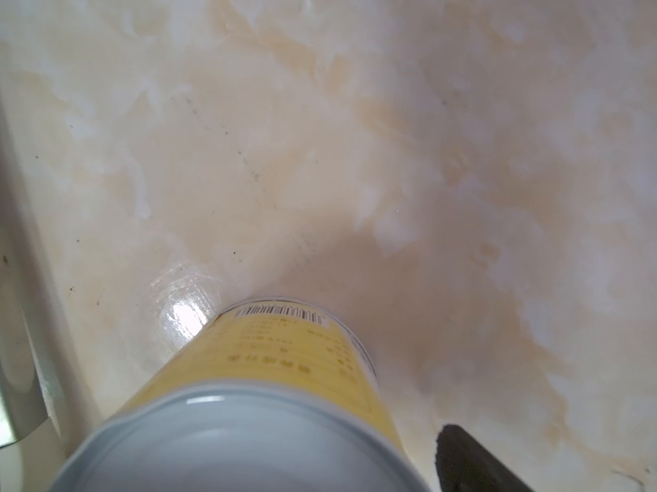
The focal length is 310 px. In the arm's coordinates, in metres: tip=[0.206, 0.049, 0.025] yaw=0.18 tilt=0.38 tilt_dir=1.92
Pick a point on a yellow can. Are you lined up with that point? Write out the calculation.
Yellow can: pixel (315, 358)
Where the gripper would land: (288, 411)
Error right in the image ≈ 0.008 m
Error up in the image ≈ 0.036 m
Image right, in the arm's axes = (cos(yaw), sin(yaw)) = (cos(0.18), sin(0.18)) = (0.984, 0.179)
Image up, in the arm's axes = (-sin(yaw), cos(yaw)) = (-0.179, 0.984)
Move = error right × image right + error up × image up = 0.008 × (0.984, 0.179) + 0.036 × (-0.179, 0.984) = (0.001, 0.037) m
Goal = tip + move = (0.206, 0.049) + (0.001, 0.037) = (0.207, 0.086) m
Length of the move = √(0.001² + 0.037²) = 0.037 m
Lined up (within 0.02 m)? 0.037 ≥ 0.02, so no
